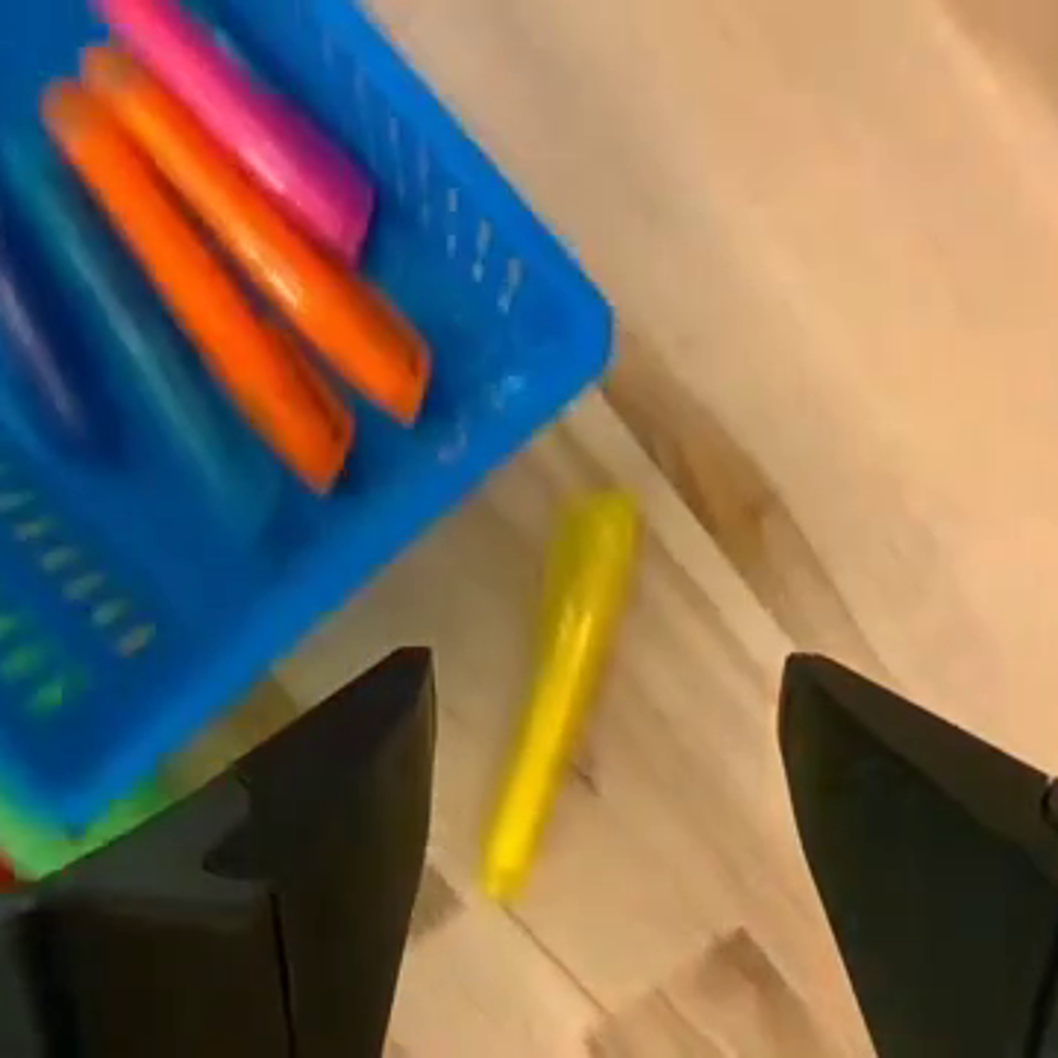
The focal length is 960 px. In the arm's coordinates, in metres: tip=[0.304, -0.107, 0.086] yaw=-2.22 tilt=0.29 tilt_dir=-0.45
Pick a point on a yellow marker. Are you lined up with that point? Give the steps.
Yellow marker: pixel (559, 692)
Spot straight below the gripper: (617, 612)
Error right in the image ≈ -0.011 m
Error up in the image ≈ -0.016 m
Image right, in the arm's axes = (cos(yaw), sin(yaw)) = (cos(-2.22), sin(-2.22)) = (-0.605, -0.797)
Image up, in the arm's axes = (-sin(yaw), cos(yaw)) = (0.797, -0.605)
Move = error right × image right + error up × image up = -0.011 × (-0.605, -0.797) + (-0.016) × (0.797, -0.605) = (-0.006, 0.018) m
New position = tip + move = (0.304, -0.107) + (-0.006, 0.018) = (0.298, -0.089) m
Length of the move = √((-0.006)² + 0.018²) = 0.019 m
Lined up (within 0.02 m)? 0.019 < 0.02, so yes
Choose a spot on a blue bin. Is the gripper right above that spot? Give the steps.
Blue bin: pixel (36, 559)
Spot straight below the gripper: (617, 612)
Error right in the image ≈ -0.106 m
Error up in the image ≈ 0.011 m
Image right, in the arm's axes = (cos(yaw), sin(yaw)) = (cos(-2.22), sin(-2.22)) = (-0.605, -0.797)
Image up, in the arm's axes = (-sin(yaw), cos(yaw)) = (0.797, -0.605)
Move = error right × image right + error up × image up = -0.106 × (-0.605, -0.797) + 0.011 × (0.797, -0.605) = (0.073, 0.078) m
New position = tip + move = (0.304, -0.107) + (0.073, 0.078) = (0.377, -0.029) m
Length of the move = √(0.073² + 0.078²) = 0.107 m
Lined up (within 0.02 m)? 0.107 ≥ 0.02, so no
